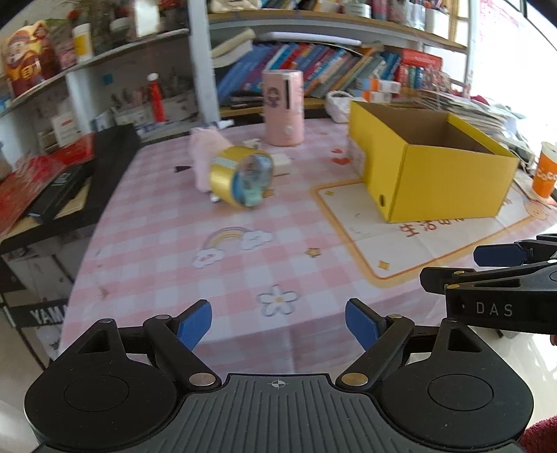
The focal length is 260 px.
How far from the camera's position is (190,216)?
368 mm

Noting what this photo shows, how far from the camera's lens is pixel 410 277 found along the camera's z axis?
0.27 m

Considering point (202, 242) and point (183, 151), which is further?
point (183, 151)

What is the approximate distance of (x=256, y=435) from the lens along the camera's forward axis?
0.139 ft

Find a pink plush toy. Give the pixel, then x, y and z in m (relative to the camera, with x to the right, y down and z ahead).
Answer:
[204, 153], at (-0.115, -0.133, 0.368)

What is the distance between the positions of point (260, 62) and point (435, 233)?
65.7 centimetres

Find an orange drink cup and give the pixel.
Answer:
(547, 171)

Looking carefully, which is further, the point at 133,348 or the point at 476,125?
the point at 476,125

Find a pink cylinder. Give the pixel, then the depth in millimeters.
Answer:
(283, 106), 475 millimeters

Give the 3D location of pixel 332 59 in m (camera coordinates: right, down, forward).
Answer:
(0.164, -0.563, 0.656)

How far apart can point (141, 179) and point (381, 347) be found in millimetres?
535

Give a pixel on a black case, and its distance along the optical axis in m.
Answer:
(80,178), 0.434 m

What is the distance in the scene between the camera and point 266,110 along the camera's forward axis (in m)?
0.50

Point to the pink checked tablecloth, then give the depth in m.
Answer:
(223,258), 0.304 m

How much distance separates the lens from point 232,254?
30.8cm

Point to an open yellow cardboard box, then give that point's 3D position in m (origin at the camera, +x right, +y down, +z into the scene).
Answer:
[449,181], at (0.229, -0.081, 0.292)

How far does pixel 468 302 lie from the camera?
11.0cm

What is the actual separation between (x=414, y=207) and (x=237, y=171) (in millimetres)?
242

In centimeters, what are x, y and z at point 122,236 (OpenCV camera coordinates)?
(-23.7, -0.7, 34.3)

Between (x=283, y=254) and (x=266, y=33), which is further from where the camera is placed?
(x=266, y=33)

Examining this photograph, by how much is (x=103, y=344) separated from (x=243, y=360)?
190 mm

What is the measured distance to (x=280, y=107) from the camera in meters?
0.48

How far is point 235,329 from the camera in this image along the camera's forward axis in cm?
23.6
